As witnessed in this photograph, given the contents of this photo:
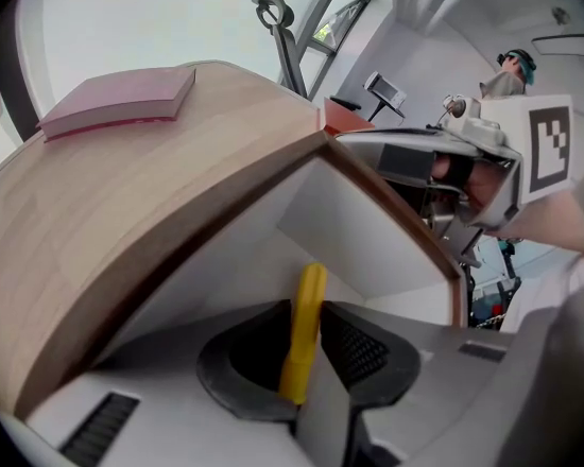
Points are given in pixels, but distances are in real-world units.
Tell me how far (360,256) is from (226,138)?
0.656 ft

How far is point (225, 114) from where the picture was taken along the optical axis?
0.643 feet

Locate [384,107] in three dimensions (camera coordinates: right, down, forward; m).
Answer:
(1.254, -1.731, 1.614)

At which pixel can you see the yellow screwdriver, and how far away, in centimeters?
(304, 325), 10.2 centimeters

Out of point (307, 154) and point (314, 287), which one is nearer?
point (307, 154)

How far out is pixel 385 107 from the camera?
1.605 meters

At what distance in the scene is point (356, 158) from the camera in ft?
0.224

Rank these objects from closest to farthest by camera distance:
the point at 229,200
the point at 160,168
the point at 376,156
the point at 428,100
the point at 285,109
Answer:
1. the point at 229,200
2. the point at 376,156
3. the point at 160,168
4. the point at 285,109
5. the point at 428,100

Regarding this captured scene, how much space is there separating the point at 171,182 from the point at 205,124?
10.4 centimetres

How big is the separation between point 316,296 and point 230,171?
0.474ft

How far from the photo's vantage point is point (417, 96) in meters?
1.258

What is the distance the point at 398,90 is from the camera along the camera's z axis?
1.278 meters

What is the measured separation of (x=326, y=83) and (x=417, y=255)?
2.567 m

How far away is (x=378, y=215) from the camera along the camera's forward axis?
0.251 feet

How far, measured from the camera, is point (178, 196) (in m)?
0.127

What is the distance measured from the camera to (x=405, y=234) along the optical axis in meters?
0.074

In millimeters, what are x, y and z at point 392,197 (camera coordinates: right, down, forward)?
(48, -17, 67)

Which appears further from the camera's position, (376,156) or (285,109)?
(285,109)
